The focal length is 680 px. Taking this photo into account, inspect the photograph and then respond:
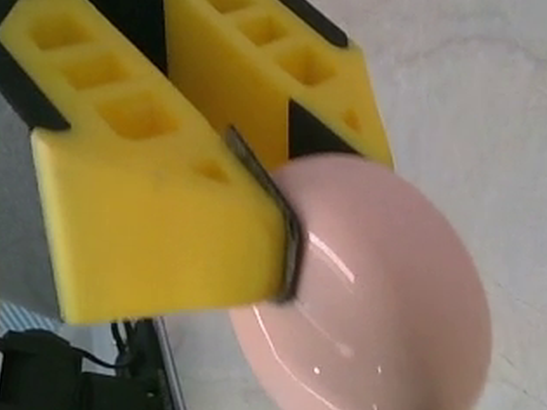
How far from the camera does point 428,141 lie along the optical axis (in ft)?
1.27

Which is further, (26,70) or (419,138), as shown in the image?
(419,138)

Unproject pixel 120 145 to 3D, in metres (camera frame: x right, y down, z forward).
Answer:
(-0.022, -0.009, 0.097)

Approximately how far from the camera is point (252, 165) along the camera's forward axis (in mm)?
99

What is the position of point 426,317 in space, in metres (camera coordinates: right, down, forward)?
(0.020, 0.015, 0.090)

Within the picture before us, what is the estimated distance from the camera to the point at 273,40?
0.444 feet

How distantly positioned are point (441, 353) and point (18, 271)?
7.3cm

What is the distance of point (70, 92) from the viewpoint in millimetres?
102

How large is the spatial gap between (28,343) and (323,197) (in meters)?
0.47

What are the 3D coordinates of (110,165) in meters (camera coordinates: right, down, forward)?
(-0.023, -0.005, 0.093)

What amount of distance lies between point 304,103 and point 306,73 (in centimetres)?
1.6

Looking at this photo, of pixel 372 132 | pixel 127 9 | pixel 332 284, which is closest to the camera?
pixel 332 284

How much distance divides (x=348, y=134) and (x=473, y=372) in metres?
0.04

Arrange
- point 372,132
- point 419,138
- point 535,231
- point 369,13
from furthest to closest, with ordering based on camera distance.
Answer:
point 369,13, point 419,138, point 535,231, point 372,132

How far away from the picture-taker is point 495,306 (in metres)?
0.32

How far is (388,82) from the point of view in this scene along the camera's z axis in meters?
0.43

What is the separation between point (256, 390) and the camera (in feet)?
1.51

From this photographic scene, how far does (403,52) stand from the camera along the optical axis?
0.43 meters

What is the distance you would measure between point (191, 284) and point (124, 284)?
0.035ft

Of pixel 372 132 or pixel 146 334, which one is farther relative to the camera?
pixel 146 334

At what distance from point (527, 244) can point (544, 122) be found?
0.191 ft

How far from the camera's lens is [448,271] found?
92mm

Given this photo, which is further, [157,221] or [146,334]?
[146,334]
